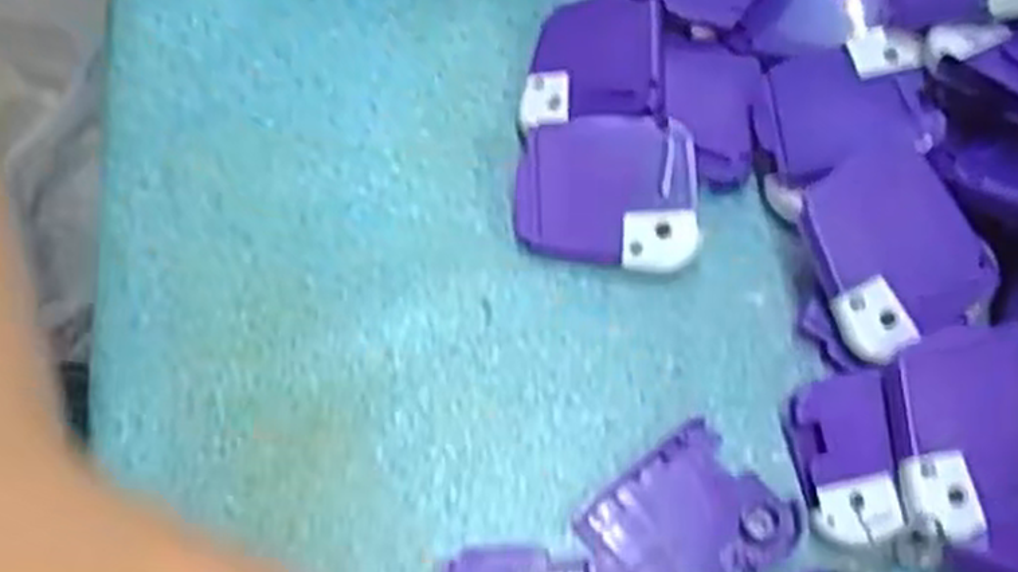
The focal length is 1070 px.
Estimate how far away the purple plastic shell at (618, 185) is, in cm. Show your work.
Edge pixels: (512, 198), (699, 197)
Actual size ≈ 6.5 cm
Size in the image = √((699 - 512)² + (198 - 197)²) = 187 px
Depth = focal length × actual size / size in the image = 1070 × 6.5 / 187 = 37.2 cm
